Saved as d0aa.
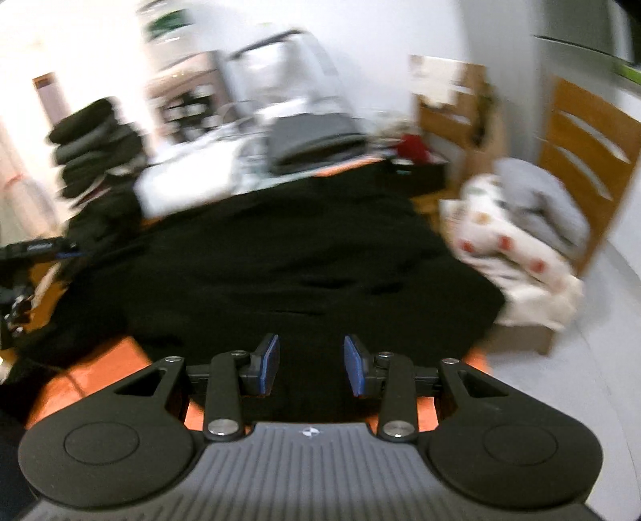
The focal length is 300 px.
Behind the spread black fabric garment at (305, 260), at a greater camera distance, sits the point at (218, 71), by 51.0 cm.
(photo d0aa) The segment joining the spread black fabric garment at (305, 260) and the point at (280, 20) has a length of 109.6 cm.
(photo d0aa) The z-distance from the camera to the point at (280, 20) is 85.6 cm.
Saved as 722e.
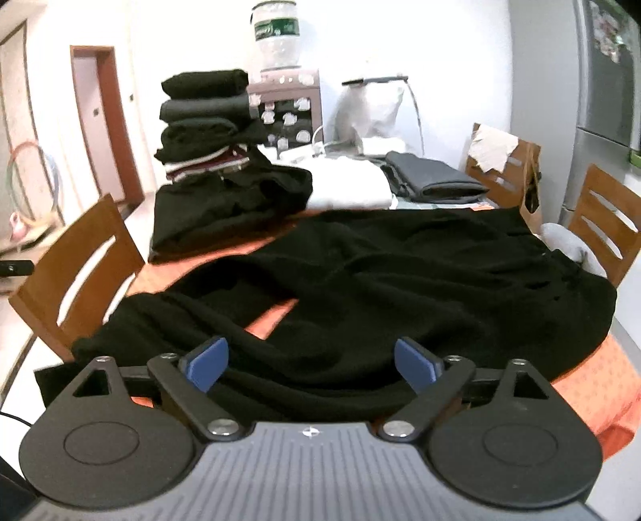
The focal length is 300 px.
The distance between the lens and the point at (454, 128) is 122.9 cm.
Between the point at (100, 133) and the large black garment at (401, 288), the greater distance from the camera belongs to the point at (100, 133).
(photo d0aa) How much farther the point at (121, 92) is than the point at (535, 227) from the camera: 41.9 cm.
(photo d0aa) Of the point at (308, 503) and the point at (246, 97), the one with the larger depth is the point at (246, 97).
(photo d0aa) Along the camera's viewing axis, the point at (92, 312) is 35.4 cm out.
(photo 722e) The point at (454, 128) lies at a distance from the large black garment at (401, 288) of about 127.1 cm.
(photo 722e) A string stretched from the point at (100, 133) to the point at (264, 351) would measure 387.3 cm.
